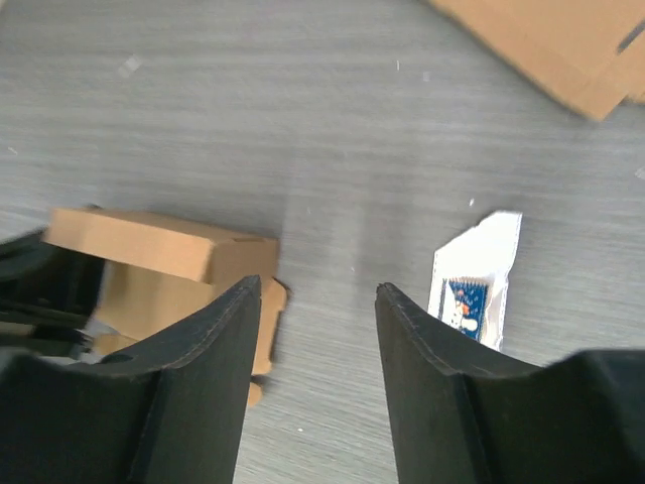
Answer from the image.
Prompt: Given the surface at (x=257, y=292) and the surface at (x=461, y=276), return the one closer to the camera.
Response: The surface at (x=257, y=292)

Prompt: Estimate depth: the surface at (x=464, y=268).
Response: Around 25.5 cm

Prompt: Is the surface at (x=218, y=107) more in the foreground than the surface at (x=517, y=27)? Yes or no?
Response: No

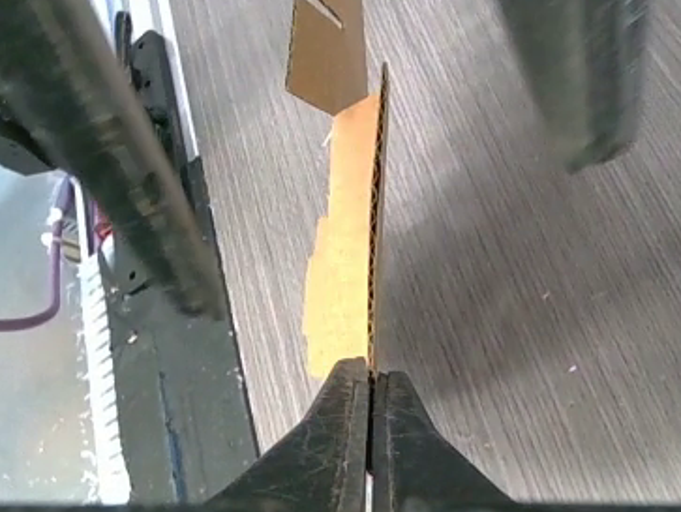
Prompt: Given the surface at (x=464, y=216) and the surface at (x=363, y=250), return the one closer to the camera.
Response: The surface at (x=363, y=250)

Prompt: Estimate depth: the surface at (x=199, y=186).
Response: Around 48.3 cm

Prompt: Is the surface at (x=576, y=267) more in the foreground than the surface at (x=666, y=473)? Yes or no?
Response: No

